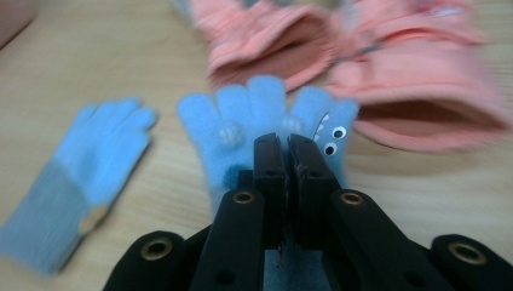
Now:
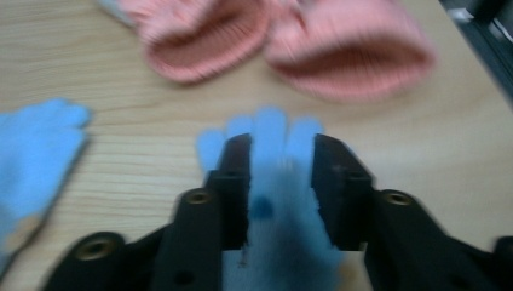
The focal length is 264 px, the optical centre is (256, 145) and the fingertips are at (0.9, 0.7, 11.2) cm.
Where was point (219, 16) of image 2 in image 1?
[284, 45]
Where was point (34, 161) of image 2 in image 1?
[107, 157]
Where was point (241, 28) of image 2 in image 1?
[304, 55]
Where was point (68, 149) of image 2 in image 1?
[133, 149]
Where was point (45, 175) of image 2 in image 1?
[114, 169]
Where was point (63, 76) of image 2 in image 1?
[138, 76]
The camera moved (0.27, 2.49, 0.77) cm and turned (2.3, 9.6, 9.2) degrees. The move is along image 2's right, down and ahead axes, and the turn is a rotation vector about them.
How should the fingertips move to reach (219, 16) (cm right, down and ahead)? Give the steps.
In image 1: (284, 45)
Lens distortion: small
Without the rotation = (284, 45) rotated by (-2.3, -9.6, -9.2) degrees = (224, 57)
Parallax in y = 57 - 16 = 41 px
Pixels from centre = 57 - 145 = -88 px
Depth = (focal length × move down - pixels from centre × move ahead) / parallax = (264 × 2.49 - (-88) × 0.77) / 41 = (657.36 - (-67.76)) / 41 = 725.12 / 41 = 17.7 cm
Right of the camera = (x - centre x) × depth / focal length = (219 - 256) × 17.7 / 264 = -2.5 cm
Down from the camera = (y - centre y) × depth / focal length = (16 - 145) × 17.7 / 264 = -8.6 cm
From the fingertips = (right, down, depth) - fingertips = (-2.5, -8.6, 17.7) - (0.9, 0.7, 11.2) = (-3.4, -9.3, 6.5) cm
Would closing now pinch that exact spot? no
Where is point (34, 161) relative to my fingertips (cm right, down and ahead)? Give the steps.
In image 1: (107, 157)
Lens distortion: small
Without the rotation = (107, 157) rotated by (-2.3, -9.6, -9.2) degrees = (47, 200)
Parallax in y = 200 - 161 = 39 px
Pixels from centre = 200 - 145 = 55 px
Depth = (focal length × move down - pixels from centre × move ahead) / parallax = (264 × 2.49 - 55 × 0.77) / 39 = (657.36 - 42.35) / 39 = 615.01 / 39 = 15.8 cm
Right of the camera = (x - centre x) × depth / focal length = (34 - 256) × 15.8 / 264 = -13.3 cm
Down from the camera = (y - centre y) × depth / focal length = (161 - 145) × 15.8 / 264 = 1.0 cm
From the fingertips = (right, down, depth) - fingertips = (-13.3, 1.0, 15.8) - (0.9, 0.7, 11.2) = (-14.2, 0.3, 4.6) cm
Would closing now pinch that exact spot? no
